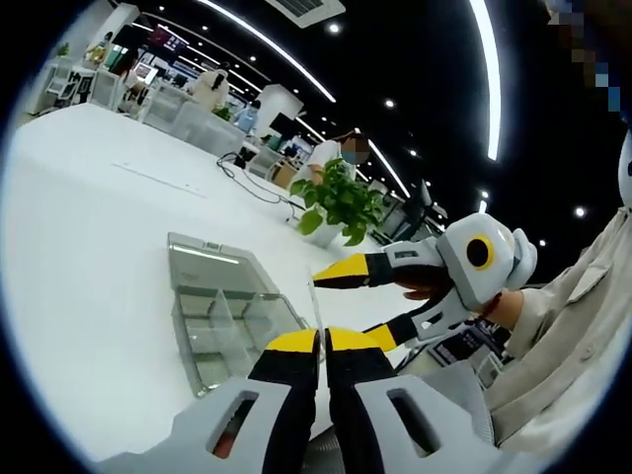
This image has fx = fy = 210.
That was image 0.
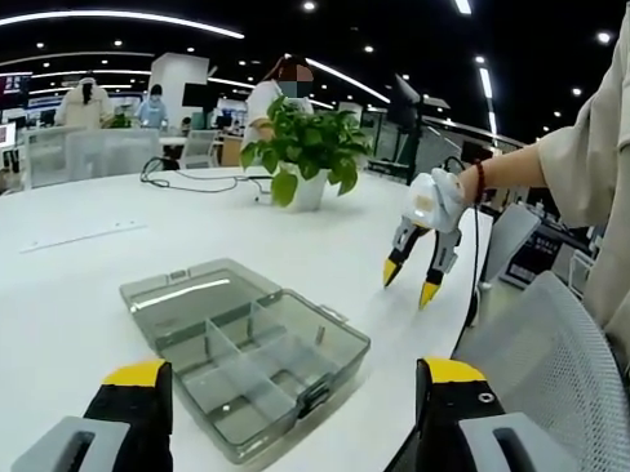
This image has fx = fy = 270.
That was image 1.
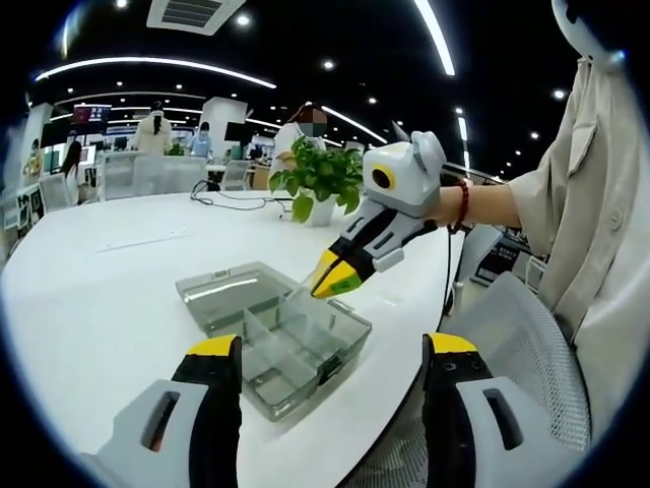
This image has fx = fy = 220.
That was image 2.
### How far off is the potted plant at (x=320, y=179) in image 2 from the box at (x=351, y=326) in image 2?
I'd say 54 centimetres.

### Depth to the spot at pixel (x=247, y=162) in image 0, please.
It's roughly 278 centimetres from the lens.

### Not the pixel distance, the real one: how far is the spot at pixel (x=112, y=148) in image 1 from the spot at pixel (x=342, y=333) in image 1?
roughly 113 centimetres

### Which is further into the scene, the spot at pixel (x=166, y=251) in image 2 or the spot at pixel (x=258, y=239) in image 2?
The spot at pixel (x=258, y=239) in image 2, I'd say.

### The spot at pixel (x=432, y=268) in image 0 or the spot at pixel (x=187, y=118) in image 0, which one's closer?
The spot at pixel (x=432, y=268) in image 0 is closer to the camera.

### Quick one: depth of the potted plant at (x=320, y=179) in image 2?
Roughly 69 centimetres.

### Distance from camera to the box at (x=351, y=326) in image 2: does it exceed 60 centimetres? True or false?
False

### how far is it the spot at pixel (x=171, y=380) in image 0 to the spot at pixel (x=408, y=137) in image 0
Somewhere around 497 centimetres.

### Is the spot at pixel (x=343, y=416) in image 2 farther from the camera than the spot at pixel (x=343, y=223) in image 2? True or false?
False

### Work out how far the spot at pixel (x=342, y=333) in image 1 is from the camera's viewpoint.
Depth: 25 centimetres.

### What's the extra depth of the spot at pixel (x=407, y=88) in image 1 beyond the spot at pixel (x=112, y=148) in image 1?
Just about 106 centimetres.

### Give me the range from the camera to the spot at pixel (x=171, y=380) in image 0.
12 centimetres.

